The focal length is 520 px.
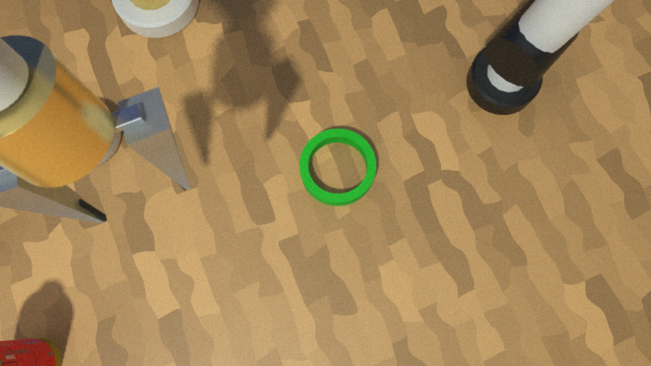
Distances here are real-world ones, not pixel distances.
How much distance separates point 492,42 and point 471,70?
0.323ft

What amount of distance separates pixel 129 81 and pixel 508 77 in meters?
0.501

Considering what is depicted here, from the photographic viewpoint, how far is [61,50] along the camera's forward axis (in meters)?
0.731

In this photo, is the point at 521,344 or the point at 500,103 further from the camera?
the point at 500,103

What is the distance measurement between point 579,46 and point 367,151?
34.5 centimetres

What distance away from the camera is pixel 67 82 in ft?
0.961

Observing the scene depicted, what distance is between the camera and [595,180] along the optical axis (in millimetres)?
678

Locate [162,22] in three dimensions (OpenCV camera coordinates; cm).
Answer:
(-22.0, -21.7, 70.3)

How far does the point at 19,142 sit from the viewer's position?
279mm

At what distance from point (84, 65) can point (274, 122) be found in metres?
0.280

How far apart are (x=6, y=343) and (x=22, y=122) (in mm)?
391

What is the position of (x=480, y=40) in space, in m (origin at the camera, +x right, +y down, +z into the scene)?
(0.219, -0.202, 0.729)

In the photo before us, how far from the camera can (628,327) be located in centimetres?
63.2

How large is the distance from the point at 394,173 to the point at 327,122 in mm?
114

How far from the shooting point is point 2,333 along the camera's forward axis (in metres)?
0.638

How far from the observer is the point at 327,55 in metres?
0.726

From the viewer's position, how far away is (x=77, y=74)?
72.2 cm

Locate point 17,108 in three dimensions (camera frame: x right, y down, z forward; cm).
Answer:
(-16.3, -4.0, 27.7)

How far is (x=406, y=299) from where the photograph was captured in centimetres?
64.3
